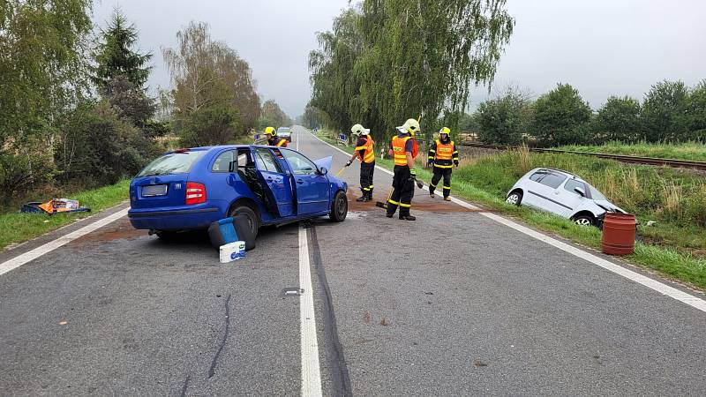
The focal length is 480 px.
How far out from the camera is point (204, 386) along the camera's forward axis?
9.66 ft

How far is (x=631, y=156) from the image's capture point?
1070 inches

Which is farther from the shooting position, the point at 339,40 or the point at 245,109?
the point at 245,109

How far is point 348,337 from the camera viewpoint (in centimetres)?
371

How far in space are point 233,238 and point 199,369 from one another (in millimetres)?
3172

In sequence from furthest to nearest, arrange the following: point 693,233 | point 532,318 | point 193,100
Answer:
point 193,100, point 693,233, point 532,318

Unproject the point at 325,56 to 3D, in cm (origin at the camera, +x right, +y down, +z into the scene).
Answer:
(-250, -1283, 4281)

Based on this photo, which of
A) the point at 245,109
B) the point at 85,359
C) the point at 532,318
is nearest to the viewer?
the point at 85,359

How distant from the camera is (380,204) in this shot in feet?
34.9

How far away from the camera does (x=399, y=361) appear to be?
131 inches

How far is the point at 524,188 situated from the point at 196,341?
36.9 ft

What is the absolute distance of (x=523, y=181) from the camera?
1334 cm

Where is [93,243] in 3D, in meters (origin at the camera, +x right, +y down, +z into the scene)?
(-3.78, 0.66, 6.91)

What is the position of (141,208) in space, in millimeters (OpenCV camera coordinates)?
(-2844, 137, 6398)

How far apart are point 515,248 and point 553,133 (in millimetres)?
54431

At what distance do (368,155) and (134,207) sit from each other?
617cm

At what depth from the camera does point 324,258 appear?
616 cm

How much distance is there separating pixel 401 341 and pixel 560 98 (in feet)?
202

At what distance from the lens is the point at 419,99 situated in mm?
21922

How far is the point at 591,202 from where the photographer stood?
11.4m

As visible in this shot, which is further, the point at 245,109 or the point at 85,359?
the point at 245,109

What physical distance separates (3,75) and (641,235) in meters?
14.1

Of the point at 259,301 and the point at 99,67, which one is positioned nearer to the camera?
the point at 259,301
